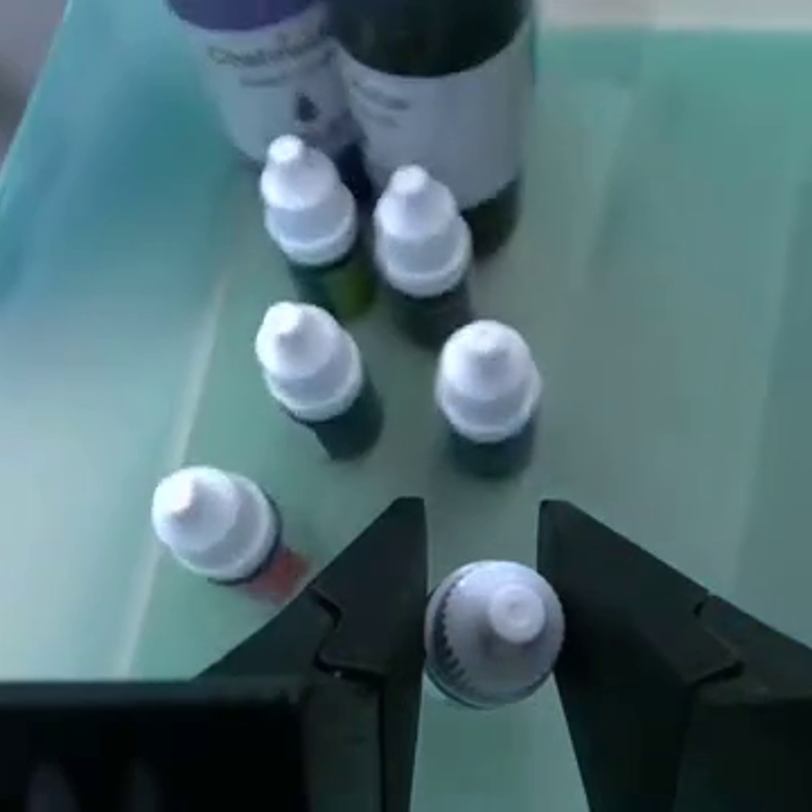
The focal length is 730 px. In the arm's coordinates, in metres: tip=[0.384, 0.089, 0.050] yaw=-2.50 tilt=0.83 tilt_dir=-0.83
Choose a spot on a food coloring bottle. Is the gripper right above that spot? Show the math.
Food coloring bottle: at (490, 637)
Going straight down, the gripper lands at: (502, 603)
Offset right in the image ≈ -0.002 m
Offset up in the image ≈ -0.019 m
Image right, in the arm's axes = (cos(yaw), sin(yaw)) = (cos(-2.50), sin(-2.50)) = (-0.801, -0.598)
Image up, in the arm's axes = (-sin(yaw), cos(yaw)) = (0.598, -0.801)
Move = offset right × image right + offset up × image up = -0.002 × (-0.801, -0.598) + (-0.019) × (0.598, -0.801) = (-0.010, 0.016) m
New position = tip + move = (0.384, 0.089) + (-0.010, 0.016) = (0.374, 0.105) m
Length of the move = √((-0.010)² + 0.016²) = 0.019 m
Lined up (within 0.02 m)? 0.019 < 0.02, so yes
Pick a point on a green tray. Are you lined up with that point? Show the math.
Green tray: at (763, 339)
Going straight down, the gripper lands at: (502, 603)
Offset right in the image ≈ 0.060 m
Offset up in the image ≈ 0.055 m
Image right, in the arm's axes = (cos(yaw), sin(yaw)) = (cos(-2.50), sin(-2.50)) = (-0.801, -0.598)
Image up, in the arm's axes = (-sin(yaw), cos(yaw)) = (0.598, -0.801)
Move = offset right × image right + offset up × image up = 0.060 × (-0.801, -0.598) + 0.055 × (0.598, -0.801) = (-0.015, -0.080) m
New position = tip + move = (0.384, 0.089) + (-0.015, -0.080) = (0.369, 0.009) m
Length of the move = √((-0.015)² + (-0.080)²) = 0.081 m
Lined up (within 0.02 m)? 0.081 ≥ 0.02, so no
